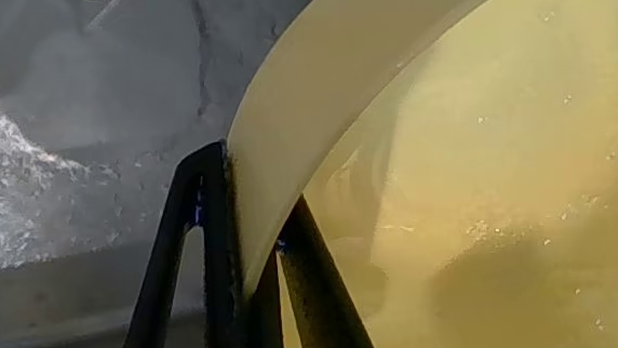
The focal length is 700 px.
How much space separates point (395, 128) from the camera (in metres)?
0.163

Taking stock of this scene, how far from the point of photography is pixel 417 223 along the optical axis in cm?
17.4

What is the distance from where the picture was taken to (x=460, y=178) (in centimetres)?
17.3

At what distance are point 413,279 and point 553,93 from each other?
5.2cm

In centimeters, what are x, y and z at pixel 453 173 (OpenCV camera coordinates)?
(3.2, 0.0, 17.2)

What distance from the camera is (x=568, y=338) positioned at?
0.559 feet

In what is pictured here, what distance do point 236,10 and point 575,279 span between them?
344 mm

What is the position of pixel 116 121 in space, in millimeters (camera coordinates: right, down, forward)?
(-124, -34, 440)

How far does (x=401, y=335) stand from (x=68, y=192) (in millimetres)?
308

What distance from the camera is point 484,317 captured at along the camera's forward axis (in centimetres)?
17.6

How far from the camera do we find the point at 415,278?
0.580 feet

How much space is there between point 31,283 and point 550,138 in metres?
0.337

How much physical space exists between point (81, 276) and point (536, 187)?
32.5cm

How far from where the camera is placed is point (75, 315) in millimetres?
423

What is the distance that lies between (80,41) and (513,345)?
339 millimetres

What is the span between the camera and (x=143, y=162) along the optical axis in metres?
0.450

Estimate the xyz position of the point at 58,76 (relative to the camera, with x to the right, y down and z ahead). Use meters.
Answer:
(-0.155, -0.062, 0.420)

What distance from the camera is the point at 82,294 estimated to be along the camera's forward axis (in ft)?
1.405
